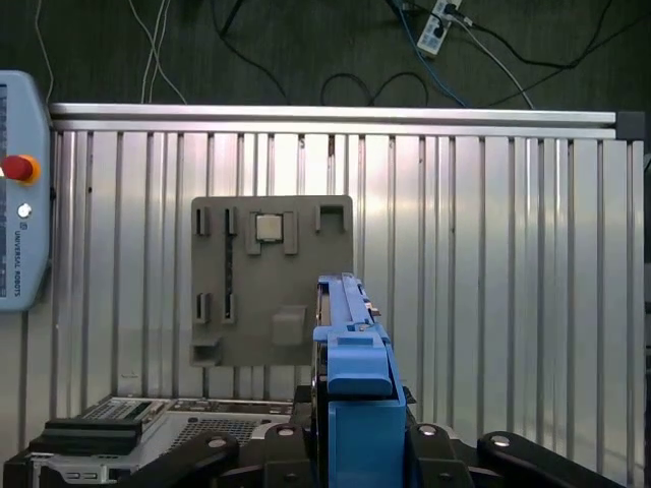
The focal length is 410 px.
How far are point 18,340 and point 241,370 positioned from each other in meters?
0.29

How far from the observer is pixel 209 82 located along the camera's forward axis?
54.55 inches

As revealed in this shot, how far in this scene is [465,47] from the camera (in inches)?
54.80

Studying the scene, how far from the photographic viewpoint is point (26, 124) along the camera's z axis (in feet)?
1.61

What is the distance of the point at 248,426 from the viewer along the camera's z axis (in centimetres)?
43.5

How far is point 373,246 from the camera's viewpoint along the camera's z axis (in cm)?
53.0

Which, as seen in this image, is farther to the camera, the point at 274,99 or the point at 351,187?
the point at 274,99

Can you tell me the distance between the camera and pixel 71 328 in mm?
525

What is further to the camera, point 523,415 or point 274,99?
point 274,99

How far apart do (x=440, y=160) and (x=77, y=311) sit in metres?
0.52

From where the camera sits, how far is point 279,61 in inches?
54.52

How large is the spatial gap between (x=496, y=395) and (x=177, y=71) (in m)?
1.39

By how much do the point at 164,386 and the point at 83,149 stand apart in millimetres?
330

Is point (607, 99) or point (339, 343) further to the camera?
point (607, 99)

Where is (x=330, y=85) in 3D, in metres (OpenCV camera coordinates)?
(0.024, -0.560, 1.385)

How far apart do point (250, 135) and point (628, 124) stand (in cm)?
50.5

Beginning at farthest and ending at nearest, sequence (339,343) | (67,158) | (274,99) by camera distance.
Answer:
(274,99) → (67,158) → (339,343)

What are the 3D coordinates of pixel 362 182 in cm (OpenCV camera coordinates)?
(5.2, -8.8, 53.5)

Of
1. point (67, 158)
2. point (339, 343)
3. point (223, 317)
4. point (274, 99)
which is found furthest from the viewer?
point (274, 99)

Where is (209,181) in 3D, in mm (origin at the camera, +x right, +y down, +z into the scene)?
(-151, -89, 533)

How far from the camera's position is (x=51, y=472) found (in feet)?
1.16

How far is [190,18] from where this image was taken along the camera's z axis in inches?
54.61

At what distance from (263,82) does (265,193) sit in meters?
1.00
